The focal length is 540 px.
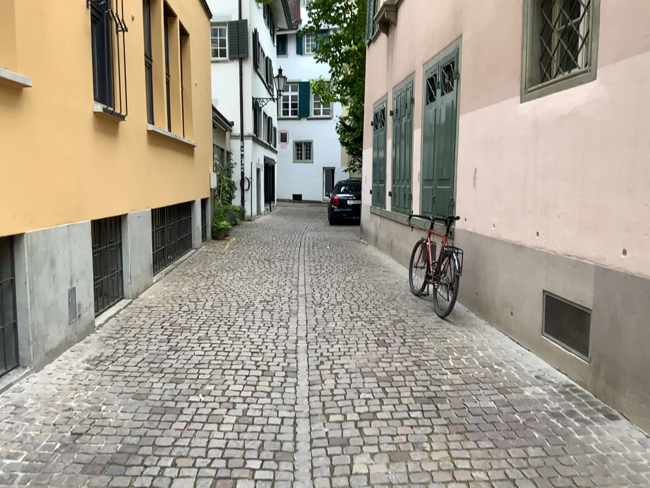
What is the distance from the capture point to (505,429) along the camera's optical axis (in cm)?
318

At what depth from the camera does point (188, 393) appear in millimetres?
3699

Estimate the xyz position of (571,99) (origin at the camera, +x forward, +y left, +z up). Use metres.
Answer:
(3.92, -1.82, 1.05)

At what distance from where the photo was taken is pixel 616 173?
3373 millimetres

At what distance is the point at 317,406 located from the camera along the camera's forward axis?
358cm

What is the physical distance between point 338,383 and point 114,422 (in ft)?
5.07

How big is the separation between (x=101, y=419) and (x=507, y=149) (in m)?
3.95

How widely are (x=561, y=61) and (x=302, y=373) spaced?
10.4 feet

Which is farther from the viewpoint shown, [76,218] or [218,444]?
[76,218]

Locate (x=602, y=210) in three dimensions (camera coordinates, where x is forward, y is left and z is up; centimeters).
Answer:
(353, -184, 22)

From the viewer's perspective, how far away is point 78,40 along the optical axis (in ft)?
15.2

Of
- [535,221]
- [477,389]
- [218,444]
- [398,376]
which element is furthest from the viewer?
[535,221]

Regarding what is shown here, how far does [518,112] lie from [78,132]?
12.6ft

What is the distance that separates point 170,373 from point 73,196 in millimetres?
1774

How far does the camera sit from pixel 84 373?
13.0ft

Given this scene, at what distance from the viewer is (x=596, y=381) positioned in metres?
3.60

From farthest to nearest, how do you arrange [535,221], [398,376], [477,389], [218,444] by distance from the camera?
[535,221]
[398,376]
[477,389]
[218,444]

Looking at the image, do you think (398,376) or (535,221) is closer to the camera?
(398,376)

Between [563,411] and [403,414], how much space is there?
100cm

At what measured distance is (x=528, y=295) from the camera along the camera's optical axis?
179 inches

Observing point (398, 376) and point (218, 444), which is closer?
point (218, 444)

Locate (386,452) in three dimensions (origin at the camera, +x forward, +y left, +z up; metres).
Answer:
(2.97, -0.36, -1.14)

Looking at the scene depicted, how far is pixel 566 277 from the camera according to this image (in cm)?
398
